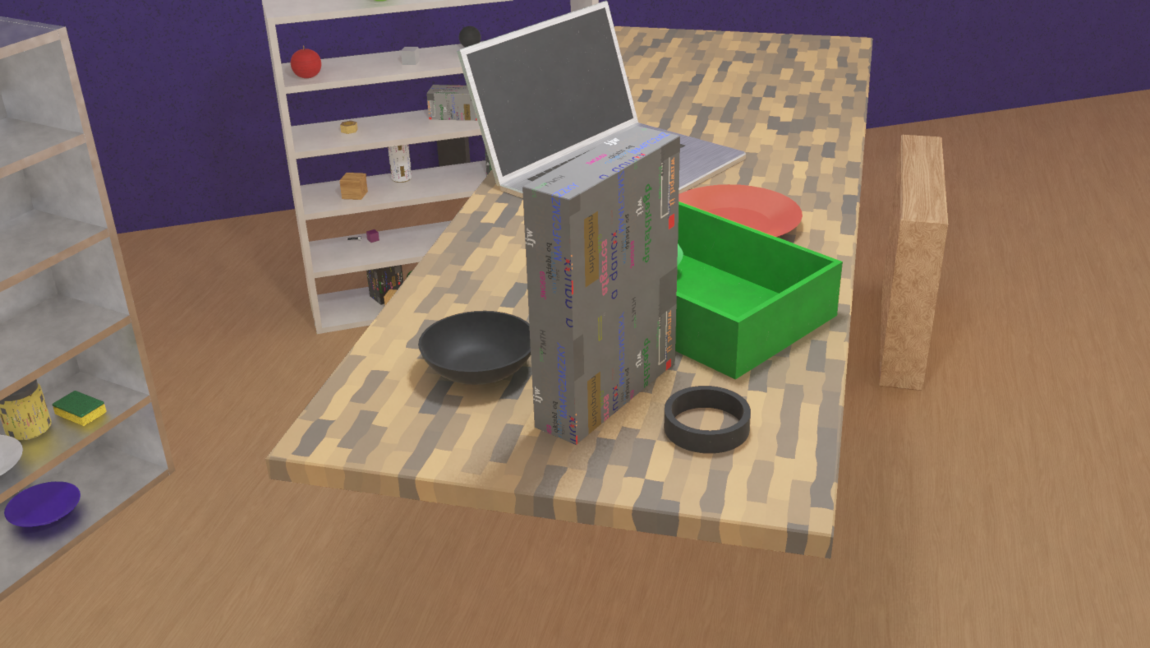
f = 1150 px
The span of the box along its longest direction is 29 cm.
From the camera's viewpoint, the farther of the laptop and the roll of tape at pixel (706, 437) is the laptop.
